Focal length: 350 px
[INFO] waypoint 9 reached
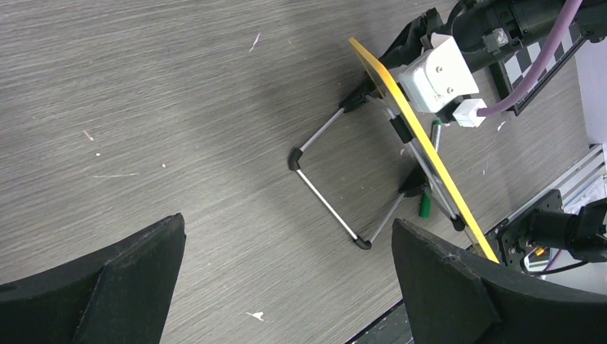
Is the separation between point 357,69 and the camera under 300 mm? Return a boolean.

false

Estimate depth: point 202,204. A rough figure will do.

349 mm

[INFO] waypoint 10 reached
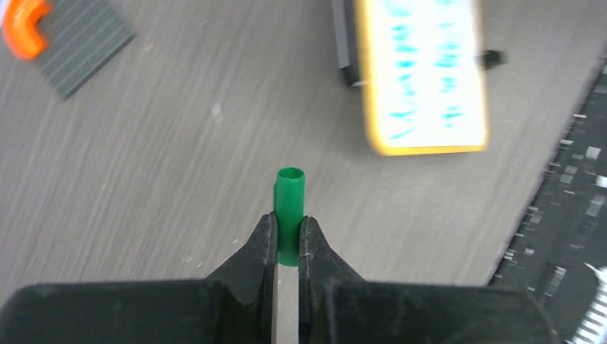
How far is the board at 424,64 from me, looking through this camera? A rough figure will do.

292 mm

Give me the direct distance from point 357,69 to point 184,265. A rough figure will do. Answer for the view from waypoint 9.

305 mm

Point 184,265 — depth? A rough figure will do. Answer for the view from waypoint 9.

340 mm

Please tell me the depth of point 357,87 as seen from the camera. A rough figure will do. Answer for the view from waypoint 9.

431 mm

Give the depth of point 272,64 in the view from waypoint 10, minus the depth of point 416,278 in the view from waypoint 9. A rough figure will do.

310 mm

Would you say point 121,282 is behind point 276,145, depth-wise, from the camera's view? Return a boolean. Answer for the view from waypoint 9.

false

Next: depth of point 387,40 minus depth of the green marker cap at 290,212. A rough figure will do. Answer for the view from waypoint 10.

117 mm

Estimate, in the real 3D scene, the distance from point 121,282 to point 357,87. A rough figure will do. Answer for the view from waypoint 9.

382 mm

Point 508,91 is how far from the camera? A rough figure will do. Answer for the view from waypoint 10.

405 mm

